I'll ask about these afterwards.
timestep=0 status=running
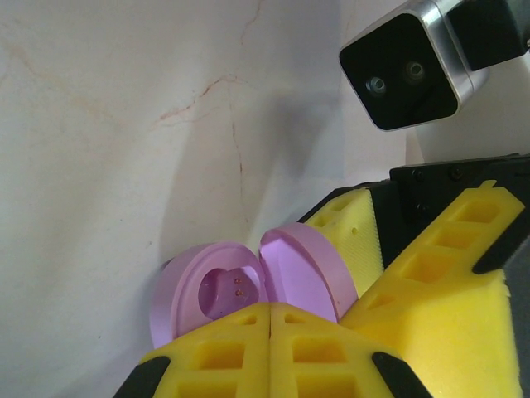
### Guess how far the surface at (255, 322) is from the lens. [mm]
The surface at (255, 322) is at a depth of 78 mm.

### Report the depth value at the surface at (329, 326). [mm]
The distance between the lens and the surface at (329, 326) is 75 mm.

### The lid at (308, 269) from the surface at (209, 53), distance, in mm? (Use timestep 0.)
A straight line from the lid at (308, 269) to the surface at (209, 53) would be 80 mm long.

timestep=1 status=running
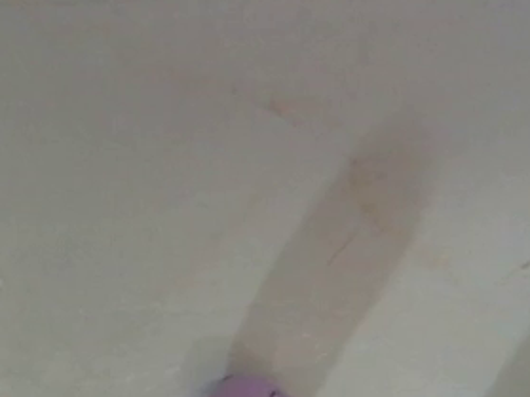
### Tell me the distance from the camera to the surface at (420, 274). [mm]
The surface at (420, 274) has a depth from the camera of 141 mm.

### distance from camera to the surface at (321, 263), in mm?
The z-distance from the camera to the surface at (321, 263) is 132 mm.

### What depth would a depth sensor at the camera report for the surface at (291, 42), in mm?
The depth of the surface at (291, 42) is 120 mm.

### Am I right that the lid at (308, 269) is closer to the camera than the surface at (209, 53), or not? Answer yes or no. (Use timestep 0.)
Yes.

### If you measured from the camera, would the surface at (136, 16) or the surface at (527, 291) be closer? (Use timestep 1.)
Checking the surface at (136, 16) against the surface at (527, 291), the one with less depth is the surface at (136, 16).

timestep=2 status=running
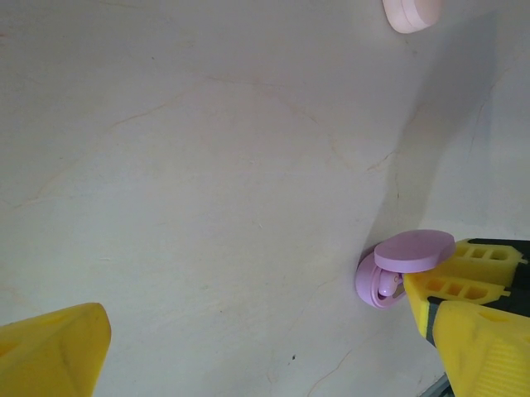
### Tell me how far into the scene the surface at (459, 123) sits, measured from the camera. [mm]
Relative to the camera, the surface at (459, 123) sits at a depth of 310 mm.

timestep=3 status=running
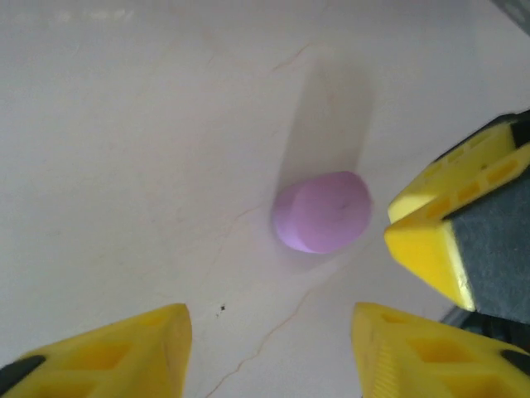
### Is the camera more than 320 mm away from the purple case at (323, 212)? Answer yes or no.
No.

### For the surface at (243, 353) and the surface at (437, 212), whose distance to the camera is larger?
Of the surface at (243, 353) and the surface at (437, 212), the camera is farther from the surface at (243, 353).

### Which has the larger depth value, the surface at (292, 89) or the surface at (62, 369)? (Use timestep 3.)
Of the surface at (292, 89) and the surface at (62, 369), the one farther from the camera is the surface at (292, 89).

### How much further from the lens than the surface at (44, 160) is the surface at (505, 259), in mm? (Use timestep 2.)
Along the optical axis, the surface at (505, 259) is offset behind the surface at (44, 160) by 73 mm.

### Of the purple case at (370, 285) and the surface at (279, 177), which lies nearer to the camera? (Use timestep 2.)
From the camera's viewpoint, the closer of the purple case at (370, 285) and the surface at (279, 177) is the surface at (279, 177).

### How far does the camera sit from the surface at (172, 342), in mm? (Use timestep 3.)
In camera coordinates, the surface at (172, 342) has a depth of 79 mm.

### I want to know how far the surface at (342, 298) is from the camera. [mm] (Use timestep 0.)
The distance between the lens and the surface at (342, 298) is 83 mm.

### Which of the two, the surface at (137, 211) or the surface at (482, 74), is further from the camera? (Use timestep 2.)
In terms of distance to the camera, between the surface at (137, 211) and the surface at (482, 74) the larger belongs to the surface at (482, 74).

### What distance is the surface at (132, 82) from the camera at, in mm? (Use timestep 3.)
The scene depth at the surface at (132, 82) is 149 mm.

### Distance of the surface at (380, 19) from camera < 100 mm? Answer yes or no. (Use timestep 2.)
No.

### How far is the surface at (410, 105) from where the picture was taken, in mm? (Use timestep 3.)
The distance between the lens and the surface at (410, 105) is 260 mm.

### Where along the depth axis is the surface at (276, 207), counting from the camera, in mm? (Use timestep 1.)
The range from the camera to the surface at (276, 207) is 127 mm.

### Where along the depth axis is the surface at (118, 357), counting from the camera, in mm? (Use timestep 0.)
The surface at (118, 357) appears at a camera distance of 90 mm.

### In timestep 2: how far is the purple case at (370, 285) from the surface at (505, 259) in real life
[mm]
The real-world distance between the surface at (505, 259) and the purple case at (370, 285) is approximately 81 mm.

